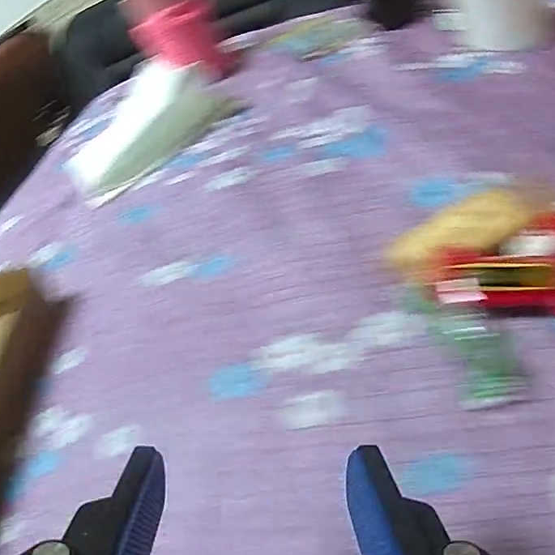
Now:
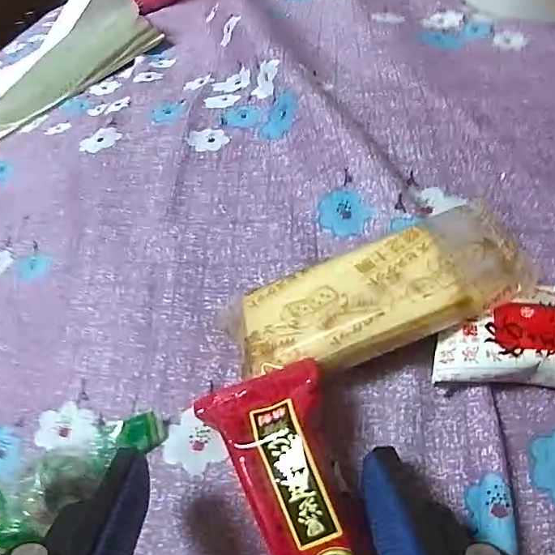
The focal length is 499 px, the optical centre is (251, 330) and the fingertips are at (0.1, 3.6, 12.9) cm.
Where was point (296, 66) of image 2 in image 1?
[369, 108]
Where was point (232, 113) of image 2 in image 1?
[336, 147]
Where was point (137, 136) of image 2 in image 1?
[259, 172]
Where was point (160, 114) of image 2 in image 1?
[272, 156]
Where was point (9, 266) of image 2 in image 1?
[188, 271]
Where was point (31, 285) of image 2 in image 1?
[216, 278]
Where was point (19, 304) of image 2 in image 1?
[211, 292]
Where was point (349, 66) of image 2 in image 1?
[400, 104]
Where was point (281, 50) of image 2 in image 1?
[352, 99]
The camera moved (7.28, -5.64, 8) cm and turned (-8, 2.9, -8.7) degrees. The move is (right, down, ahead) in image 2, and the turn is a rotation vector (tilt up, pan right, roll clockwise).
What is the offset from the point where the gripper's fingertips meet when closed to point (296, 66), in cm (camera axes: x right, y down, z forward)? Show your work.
In image 1: (369, 108)
Lens distortion: too large to triangulate
Estimated depth ~ 22.3 cm
Right of the camera ~ 2.2 cm
Down from the camera ~ -13.2 cm
From the fingertips = (right, down, depth) - fingertips = (2.2, -13.2, 22.3) - (0.1, 3.6, 12.9) = (2.1, -16.8, 9.4) cm
Would closing now pinch that exact spot? no
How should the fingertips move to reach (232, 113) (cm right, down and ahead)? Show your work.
In image 1: (336, 147)
Lens distortion: too large to triangulate
Estimated depth ~ 23.5 cm
Right of the camera ~ -1.0 cm
Down from the camera ~ -10.9 cm
From the fingertips = (right, down, depth) - fingertips = (-1.0, -10.9, 23.5) - (0.1, 3.6, 12.9) = (-1.1, -14.5, 10.6) cm
Would closing now pinch that exact spot? no
